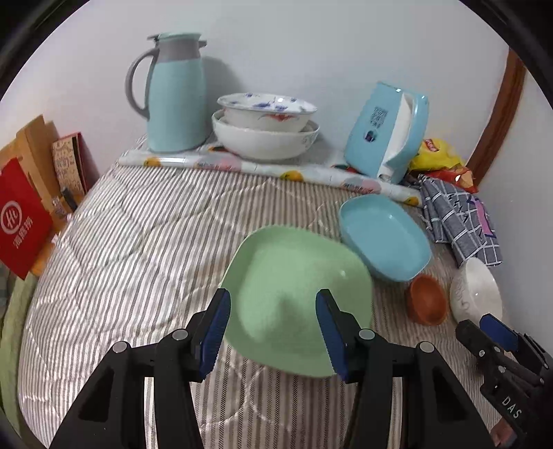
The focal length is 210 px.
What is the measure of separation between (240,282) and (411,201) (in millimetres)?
357

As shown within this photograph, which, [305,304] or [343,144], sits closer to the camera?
[305,304]

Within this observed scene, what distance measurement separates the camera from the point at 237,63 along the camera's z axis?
1.093ft

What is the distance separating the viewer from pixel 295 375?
0.17 meters

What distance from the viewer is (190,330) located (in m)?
0.08

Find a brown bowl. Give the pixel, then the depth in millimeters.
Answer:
(427,301), 222 millimeters

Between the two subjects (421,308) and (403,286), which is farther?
(403,286)

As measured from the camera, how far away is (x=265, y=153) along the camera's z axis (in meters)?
0.31

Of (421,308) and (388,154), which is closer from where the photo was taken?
(421,308)

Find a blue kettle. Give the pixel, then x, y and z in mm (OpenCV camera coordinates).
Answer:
(389, 133), at (211, -193, 308)

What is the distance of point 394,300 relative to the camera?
23.1 cm

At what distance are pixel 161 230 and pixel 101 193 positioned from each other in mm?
164

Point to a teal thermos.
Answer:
[174, 93]

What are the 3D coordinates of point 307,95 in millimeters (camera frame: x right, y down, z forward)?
(76, -324, 392)

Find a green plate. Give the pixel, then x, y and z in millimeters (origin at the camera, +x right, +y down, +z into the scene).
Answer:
(297, 294), at (25, 56, 213)

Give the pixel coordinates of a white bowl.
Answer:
[475, 294]

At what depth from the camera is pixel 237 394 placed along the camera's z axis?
14.9cm

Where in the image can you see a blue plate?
[384,235]

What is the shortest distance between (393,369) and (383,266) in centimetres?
21.7

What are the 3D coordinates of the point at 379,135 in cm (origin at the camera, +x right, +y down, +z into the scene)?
(19.6, -19.2, 32.2)

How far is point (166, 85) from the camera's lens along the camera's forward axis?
25.4 cm

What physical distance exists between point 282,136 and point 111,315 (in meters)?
0.32

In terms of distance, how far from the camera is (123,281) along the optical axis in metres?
0.20
